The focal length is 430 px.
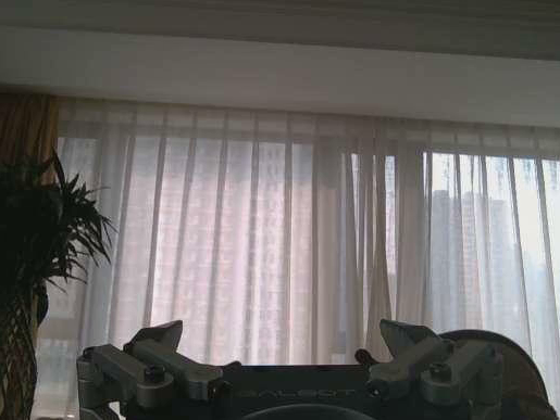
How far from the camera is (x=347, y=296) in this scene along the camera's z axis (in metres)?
2.485

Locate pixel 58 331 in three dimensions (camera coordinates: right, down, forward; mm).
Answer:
(-1250, 686, 2321)

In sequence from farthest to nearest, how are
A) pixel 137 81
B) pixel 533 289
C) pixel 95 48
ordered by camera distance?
pixel 533 289 → pixel 137 81 → pixel 95 48

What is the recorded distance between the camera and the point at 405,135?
9.101 feet

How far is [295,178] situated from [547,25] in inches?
55.21

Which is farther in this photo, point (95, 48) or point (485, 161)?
point (485, 161)

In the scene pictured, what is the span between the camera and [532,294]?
8.446ft

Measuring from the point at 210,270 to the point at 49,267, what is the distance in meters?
0.910

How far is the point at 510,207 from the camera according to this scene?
2719 millimetres

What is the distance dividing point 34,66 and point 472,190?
8.447 feet

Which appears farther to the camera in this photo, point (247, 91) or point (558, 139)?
point (558, 139)

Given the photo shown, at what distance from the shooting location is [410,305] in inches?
99.37

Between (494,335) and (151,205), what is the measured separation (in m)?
1.885

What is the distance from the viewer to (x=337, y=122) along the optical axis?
272.5cm

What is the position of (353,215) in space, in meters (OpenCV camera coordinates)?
(0.441, 0.034, 2.601)

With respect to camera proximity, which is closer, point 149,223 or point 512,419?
point 512,419

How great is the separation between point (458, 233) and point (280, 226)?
109.6 centimetres

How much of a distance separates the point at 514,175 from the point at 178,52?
2158 millimetres

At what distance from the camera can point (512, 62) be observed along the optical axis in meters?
1.923

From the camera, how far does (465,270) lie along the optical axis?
2605 mm

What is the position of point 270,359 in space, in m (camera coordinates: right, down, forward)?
(-0.055, 0.830, 2.332)

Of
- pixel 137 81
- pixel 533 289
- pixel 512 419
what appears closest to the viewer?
pixel 512 419

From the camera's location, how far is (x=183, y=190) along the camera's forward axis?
8.356 ft
